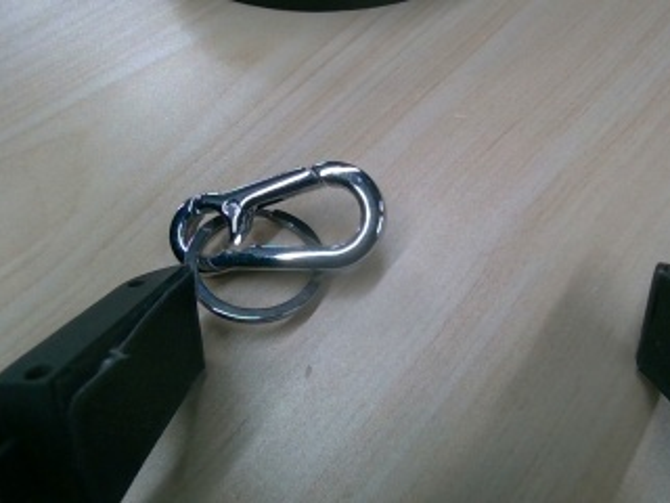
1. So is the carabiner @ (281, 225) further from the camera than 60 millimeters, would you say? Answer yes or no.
yes
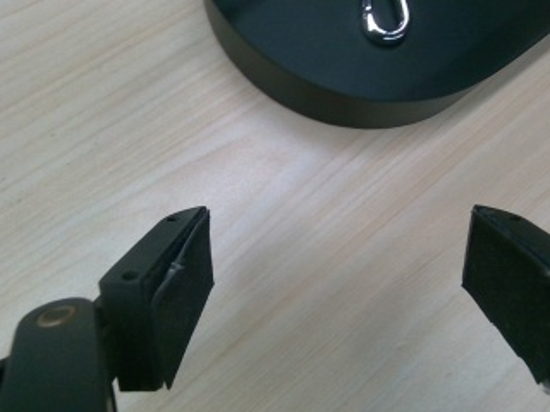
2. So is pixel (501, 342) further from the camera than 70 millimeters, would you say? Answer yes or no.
yes
